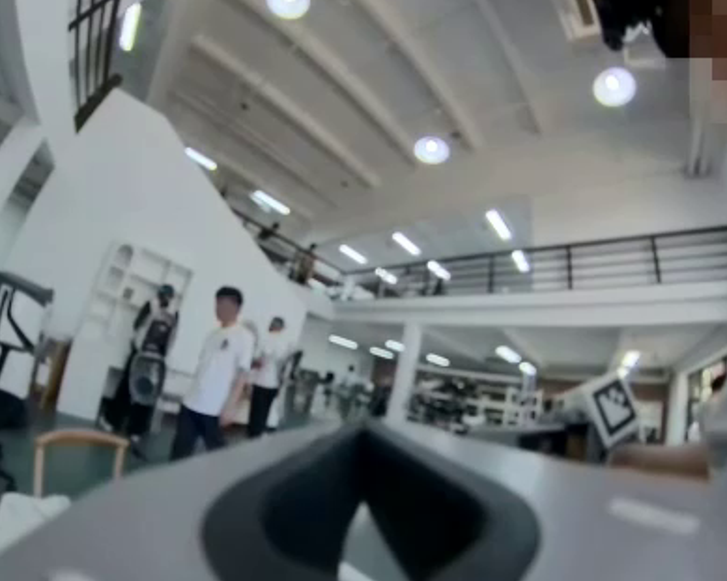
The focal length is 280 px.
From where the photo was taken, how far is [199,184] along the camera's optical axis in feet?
10.653

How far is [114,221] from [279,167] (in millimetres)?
5385

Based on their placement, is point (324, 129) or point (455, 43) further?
point (324, 129)

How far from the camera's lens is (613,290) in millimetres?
2955

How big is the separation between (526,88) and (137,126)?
5786 millimetres

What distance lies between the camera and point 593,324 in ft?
10.115

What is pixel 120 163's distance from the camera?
2.505 metres

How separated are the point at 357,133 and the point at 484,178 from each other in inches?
118.17

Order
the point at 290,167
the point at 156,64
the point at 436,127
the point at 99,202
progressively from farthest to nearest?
1. the point at 290,167
2. the point at 436,127
3. the point at 156,64
4. the point at 99,202

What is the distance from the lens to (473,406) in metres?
4.073

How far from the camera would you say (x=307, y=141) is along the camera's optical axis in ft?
20.334

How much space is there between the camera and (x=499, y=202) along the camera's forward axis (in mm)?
4887

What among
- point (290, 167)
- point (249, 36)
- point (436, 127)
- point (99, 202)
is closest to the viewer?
point (99, 202)

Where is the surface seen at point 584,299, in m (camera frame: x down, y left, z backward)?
(0.143, -2.935, -3.215)

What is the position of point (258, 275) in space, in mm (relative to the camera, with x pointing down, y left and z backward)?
(-211, 1500, -3874)

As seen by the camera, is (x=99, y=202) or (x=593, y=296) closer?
(x=99, y=202)

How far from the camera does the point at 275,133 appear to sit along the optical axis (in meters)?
6.107

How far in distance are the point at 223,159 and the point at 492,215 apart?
7268mm

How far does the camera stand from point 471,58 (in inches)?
144.14

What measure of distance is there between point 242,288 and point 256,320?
49.8 centimetres

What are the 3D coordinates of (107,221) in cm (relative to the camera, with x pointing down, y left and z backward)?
(-75.6, 286.0, -242.3)

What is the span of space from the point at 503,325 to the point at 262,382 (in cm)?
348.0

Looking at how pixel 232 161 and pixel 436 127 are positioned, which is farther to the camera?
pixel 232 161
